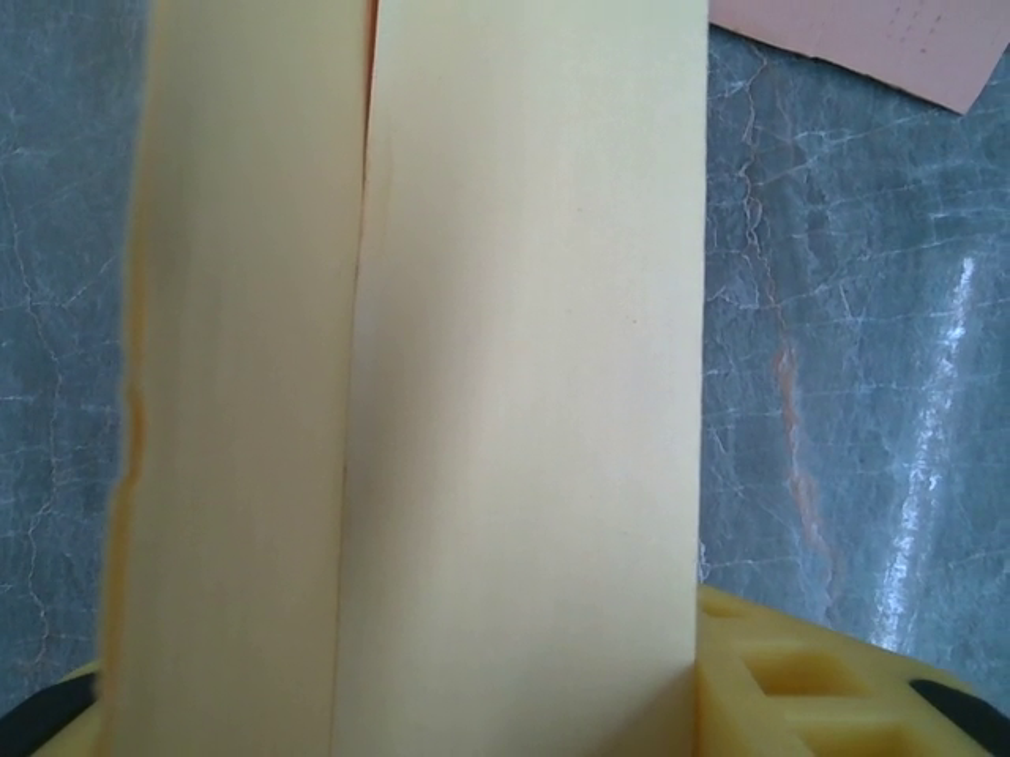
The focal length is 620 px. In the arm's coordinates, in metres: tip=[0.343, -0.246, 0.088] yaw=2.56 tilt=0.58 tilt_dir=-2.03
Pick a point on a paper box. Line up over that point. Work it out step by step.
Paper box: pixel (521, 396)
Where the gripper would land: (505, 609)
Offset right in the image ≈ 0.005 m
Offset up in the image ≈ 0.029 m
Image right, in the arm's axes = (cos(yaw), sin(yaw)) = (cos(2.56), sin(2.56)) = (-0.836, 0.549)
Image up, in the arm's axes = (-sin(yaw), cos(yaw)) = (-0.549, -0.836)
Move = offset right × image right + offset up × image up = 0.005 × (-0.836, 0.549) + 0.029 × (-0.549, -0.836) = (-0.020, -0.021) m
Goal = tip + move = (0.343, -0.246) + (-0.020, -0.021) = (0.323, -0.267) m
Distance to move = √((-0.020)² + (-0.021)²) = 0.029 m
Lined up to begin with (within 0.02 m)? 0.029 ≥ 0.02, so no
